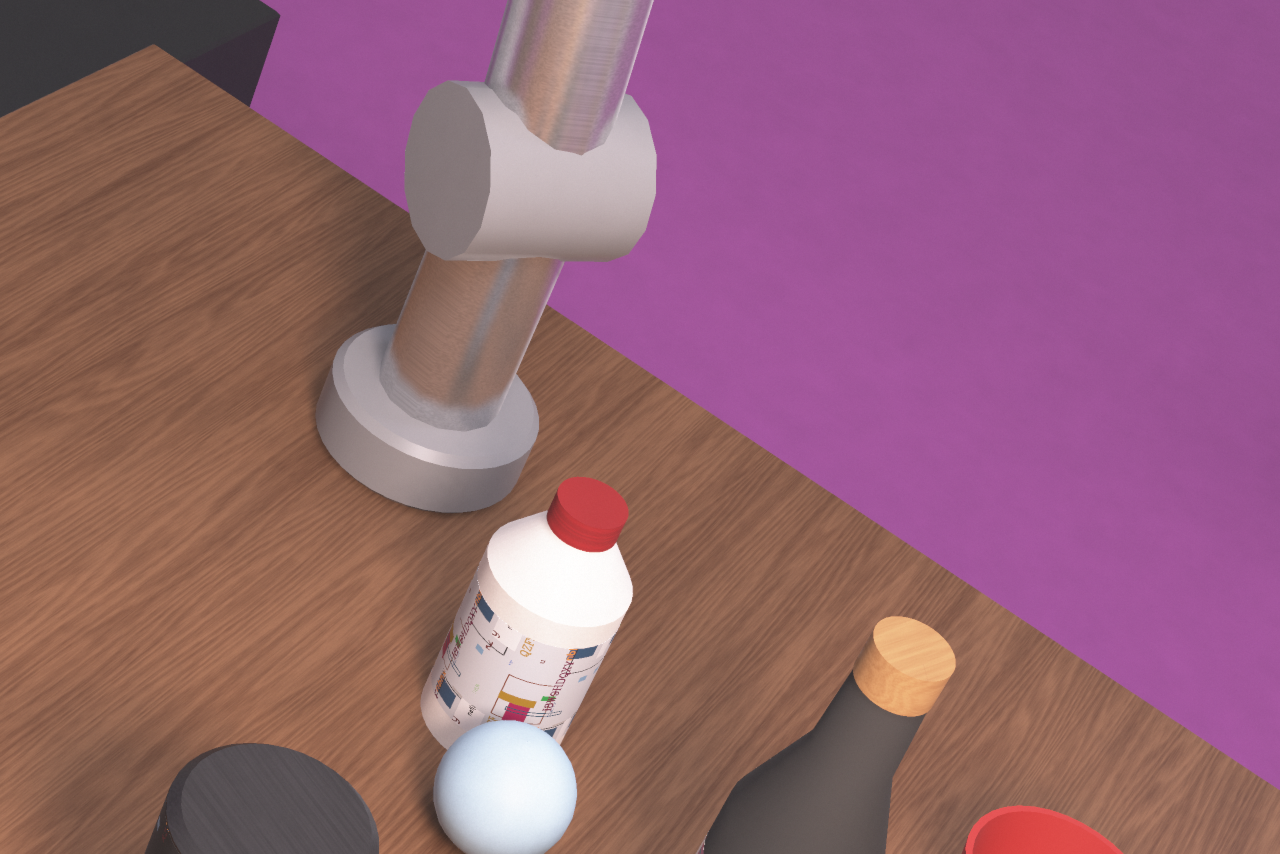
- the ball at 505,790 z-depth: 4 ft.
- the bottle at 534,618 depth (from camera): 4 ft.
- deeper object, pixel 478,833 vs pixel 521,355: Pixel 521,355.
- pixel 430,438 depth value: 4 ft.
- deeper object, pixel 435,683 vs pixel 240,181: Pixel 240,181.
